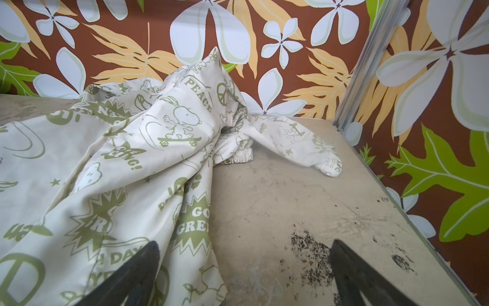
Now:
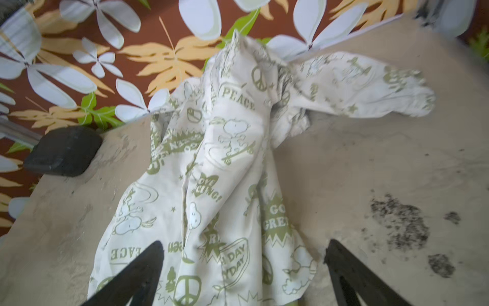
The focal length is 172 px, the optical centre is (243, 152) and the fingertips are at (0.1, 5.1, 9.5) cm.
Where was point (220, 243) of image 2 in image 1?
[108, 236]
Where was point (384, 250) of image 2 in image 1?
[297, 285]
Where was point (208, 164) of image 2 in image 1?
[139, 137]
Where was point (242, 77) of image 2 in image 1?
[208, 81]
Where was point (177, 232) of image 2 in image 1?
[40, 212]
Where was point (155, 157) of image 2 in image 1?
[70, 108]
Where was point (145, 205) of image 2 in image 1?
[10, 157]
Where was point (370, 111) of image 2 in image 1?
[301, 158]
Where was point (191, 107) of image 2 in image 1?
[143, 96]
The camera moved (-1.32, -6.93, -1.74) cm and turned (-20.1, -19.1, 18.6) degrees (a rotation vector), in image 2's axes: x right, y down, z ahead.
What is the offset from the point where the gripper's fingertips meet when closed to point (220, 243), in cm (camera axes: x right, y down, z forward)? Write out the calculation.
Same point in image 1: (108, 236)
Lens distortion: small
Corrected for the turn = (108, 236) rotated by (20.1, 19.1, -18.6) degrees = (208, 184)
Disparity in y = 184 − 243 = -59 px
Pixels from centre = 184 − 152 = 32 px
Depth = (focal length × move down − pixels from centre × move ahead) ÷ disparity = (172 × (-6.93) − 32 × (-1.74)) ÷ (-59) = (-1191.96 − (-55.68)) ÷ (-59) = -1136.28 ÷ (-59) = 19.3 cm
Right of the camera ≈ -2.5 cm
Down from the camera ≈ 9.5 cm
Offset = (right, down, depth) − fingertips = (-2.5, 9.5, 19.3) − (0.1, 5.1, 9.5) = (-2.6, 4.4, 9.8) cm
Would the fingertips close on that exact spot? no
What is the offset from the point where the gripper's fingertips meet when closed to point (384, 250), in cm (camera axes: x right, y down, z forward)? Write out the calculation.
Same point in image 1: (297, 285)
Lens distortion: small
Corrected for the turn = (297, 285) rotated by (20.1, 19.1, -18.6) degrees = (386, 191)
Disparity in y = 191 − 250 = -59 px
Pixels from centre = 191 − 152 = 39 px
Depth = (focal length × move down − pixels from centre × move ahead) ÷ disparity = (172 × (-6.93) − 39 × (-1.74)) ÷ (-59) = (-1191.96 − (-67.86)) ÷ (-59) = -1124.1 ÷ (-59) = 19.1 cm
Right of the camera ≈ 15.8 cm
Down from the camera ≈ 10.2 cm
Offset = (right, down, depth) − fingertips = (15.8, 10.2, 19.1) − (0.1, 5.1, 9.5) = (15.7, 5.1, 9.6) cm
Would the fingertips close on that exact spot? no
